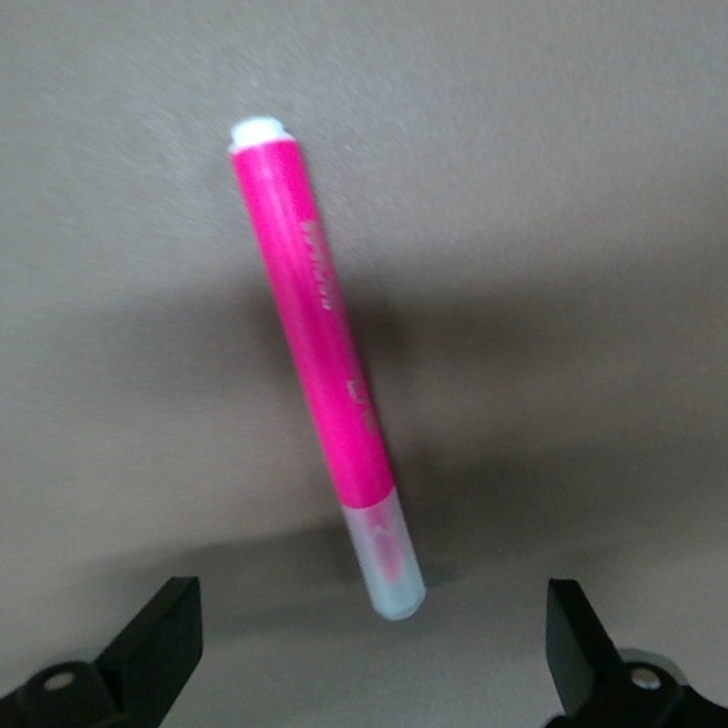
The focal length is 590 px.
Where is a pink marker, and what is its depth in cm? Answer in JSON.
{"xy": [267, 163], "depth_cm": 12.9}
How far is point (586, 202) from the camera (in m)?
0.15
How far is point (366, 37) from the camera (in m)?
0.13
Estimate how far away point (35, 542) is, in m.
0.15
